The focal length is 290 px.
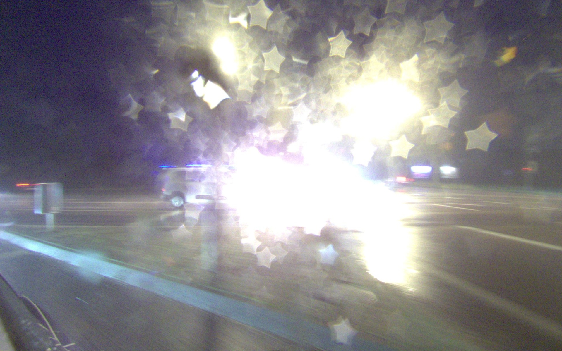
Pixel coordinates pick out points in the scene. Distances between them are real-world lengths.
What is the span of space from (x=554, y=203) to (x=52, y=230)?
67.3 ft

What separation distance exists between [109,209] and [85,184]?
30.5 metres

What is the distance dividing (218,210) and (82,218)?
5.04m

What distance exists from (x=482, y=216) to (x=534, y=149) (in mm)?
29838

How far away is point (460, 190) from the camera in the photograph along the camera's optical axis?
1381 inches

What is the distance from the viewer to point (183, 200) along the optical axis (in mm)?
13086

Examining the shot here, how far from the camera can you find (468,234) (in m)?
7.02

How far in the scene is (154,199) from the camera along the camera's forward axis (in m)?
13.2

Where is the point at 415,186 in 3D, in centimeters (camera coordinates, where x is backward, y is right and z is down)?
(-4261, 2021, 167)

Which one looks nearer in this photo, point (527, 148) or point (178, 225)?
point (178, 225)

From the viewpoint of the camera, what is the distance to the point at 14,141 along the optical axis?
1984 inches

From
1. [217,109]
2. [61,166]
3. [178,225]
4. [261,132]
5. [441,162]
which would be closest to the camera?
[217,109]

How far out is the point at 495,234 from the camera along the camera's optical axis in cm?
692

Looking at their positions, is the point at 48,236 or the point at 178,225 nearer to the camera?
the point at 48,236

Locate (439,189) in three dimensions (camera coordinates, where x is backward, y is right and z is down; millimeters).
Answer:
(-37368, 20848, 1880)

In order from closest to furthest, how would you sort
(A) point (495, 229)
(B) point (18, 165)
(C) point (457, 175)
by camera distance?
(A) point (495, 229), (B) point (18, 165), (C) point (457, 175)

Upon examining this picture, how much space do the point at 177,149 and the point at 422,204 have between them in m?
36.1

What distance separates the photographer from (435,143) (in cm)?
3951

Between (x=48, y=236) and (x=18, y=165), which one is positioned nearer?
(x=48, y=236)

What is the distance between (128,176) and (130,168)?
6.82 feet

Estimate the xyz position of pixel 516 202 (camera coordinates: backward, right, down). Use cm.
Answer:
(-1429, 1176, 133)

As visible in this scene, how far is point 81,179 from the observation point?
127 ft

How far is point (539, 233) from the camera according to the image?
6.91 m
